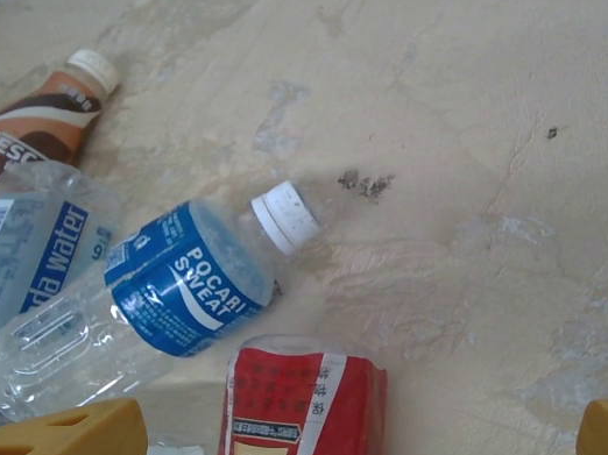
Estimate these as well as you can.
toward the blue Pocari Sweat bottle at column 191, row 282, the camera-relative depth direction for the brown-labelled bottle at column 46, row 107: closer
With the red-labelled bottle at column 302, row 445 as reference, camera depth of the brown-labelled bottle at column 46, row 107: farther.
In the image, the brown-labelled bottle at column 46, row 107 is, relative to the red-labelled bottle at column 302, row 445, on the left.
Vertical direction of the red-labelled bottle at column 302, row 445 from the brown-labelled bottle at column 46, row 107 in the frame: down
If the robot picked up the red-labelled bottle at column 302, row 445, it would carry it to the blue Pocari Sweat bottle at column 191, row 282 by moving it to the left in the frame.
For the brown-labelled bottle at column 46, row 107 versus the blue Pocari Sweat bottle at column 191, row 282 in the camera frame, the vertical direction is up.
